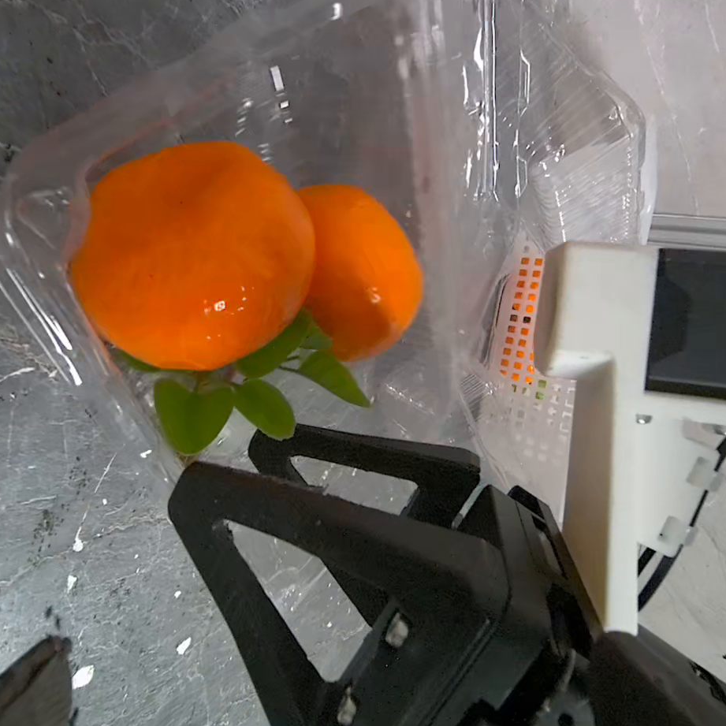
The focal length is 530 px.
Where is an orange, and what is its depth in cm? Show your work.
Pixel: (192, 263)
Edges: (84, 310), (300, 202)
Span in pixels = √((300 - 84)² + (310 - 202)²) = 241 px
Physical span ≈ 6.1 cm
Depth = focal length · physical span / span in pixels = 530 · 6.1 / 241 = 13.4 cm
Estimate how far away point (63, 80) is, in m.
0.146
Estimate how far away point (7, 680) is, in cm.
7.9
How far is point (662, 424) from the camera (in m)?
0.137
